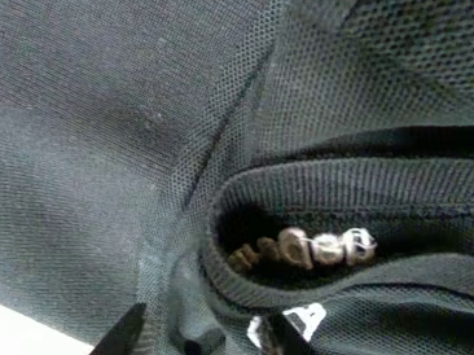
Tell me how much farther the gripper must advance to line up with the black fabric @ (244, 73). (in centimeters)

2.0 cm

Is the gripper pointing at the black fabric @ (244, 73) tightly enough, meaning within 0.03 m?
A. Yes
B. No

B.

